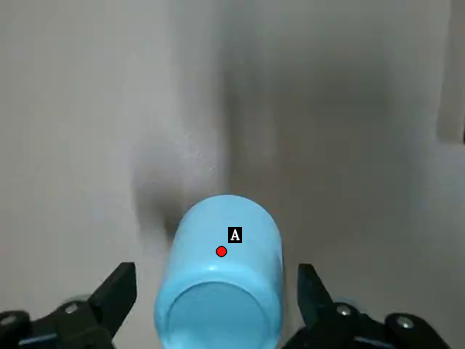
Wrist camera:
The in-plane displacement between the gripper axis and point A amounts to 0 in to the right and 1 in up.
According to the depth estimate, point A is 5 in from the camera.
